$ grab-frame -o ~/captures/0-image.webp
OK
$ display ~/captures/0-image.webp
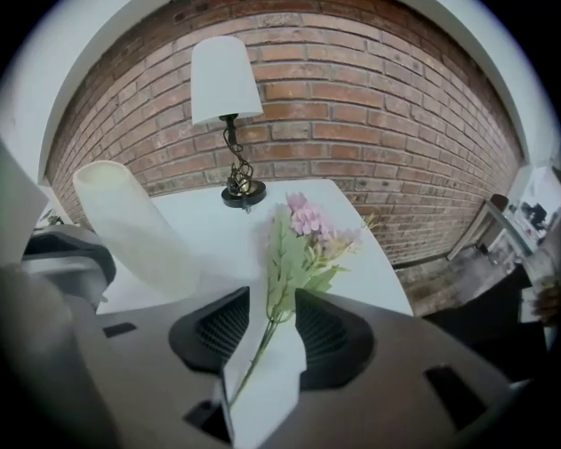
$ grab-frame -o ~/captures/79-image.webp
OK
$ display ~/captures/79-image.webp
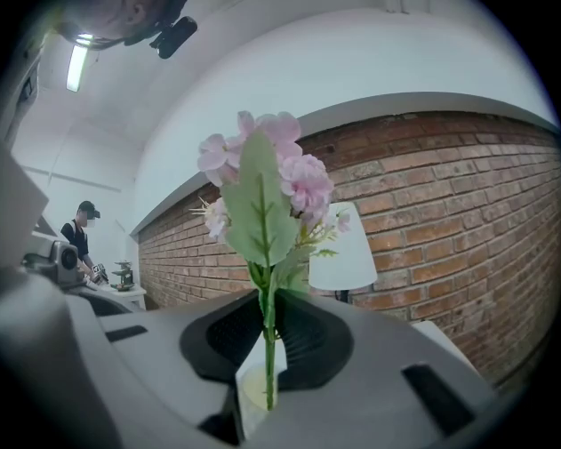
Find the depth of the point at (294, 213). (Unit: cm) 9.7 centimeters
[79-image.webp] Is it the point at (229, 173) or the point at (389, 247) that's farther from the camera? The point at (389, 247)
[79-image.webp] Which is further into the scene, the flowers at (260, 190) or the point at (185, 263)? The point at (185, 263)
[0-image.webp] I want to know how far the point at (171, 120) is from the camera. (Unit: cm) 28.6 centimeters
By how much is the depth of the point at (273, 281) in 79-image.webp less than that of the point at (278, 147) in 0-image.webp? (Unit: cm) 28.0 centimeters
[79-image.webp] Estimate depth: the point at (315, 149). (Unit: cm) 45.5 centimeters
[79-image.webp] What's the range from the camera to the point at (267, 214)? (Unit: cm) 8.3 centimeters
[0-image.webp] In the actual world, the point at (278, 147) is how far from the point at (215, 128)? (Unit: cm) 20.0 centimeters
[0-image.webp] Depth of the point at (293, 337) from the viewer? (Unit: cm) 12.9 centimeters
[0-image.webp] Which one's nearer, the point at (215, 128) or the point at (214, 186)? The point at (215, 128)
